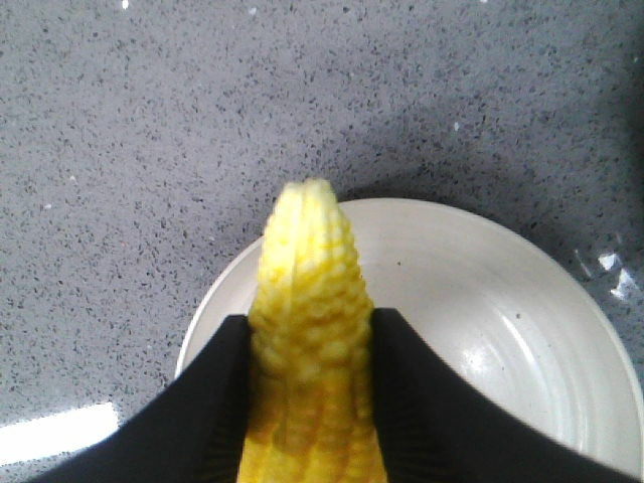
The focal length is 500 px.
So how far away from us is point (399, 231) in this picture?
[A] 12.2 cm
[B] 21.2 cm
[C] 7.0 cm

B

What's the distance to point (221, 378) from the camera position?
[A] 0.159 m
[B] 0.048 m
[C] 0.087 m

C

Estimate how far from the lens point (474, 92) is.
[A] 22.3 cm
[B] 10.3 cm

A

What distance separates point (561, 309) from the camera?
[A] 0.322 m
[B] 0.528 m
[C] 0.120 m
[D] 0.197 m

D

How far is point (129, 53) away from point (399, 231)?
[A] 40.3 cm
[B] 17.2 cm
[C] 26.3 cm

B

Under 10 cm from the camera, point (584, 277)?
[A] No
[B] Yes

A

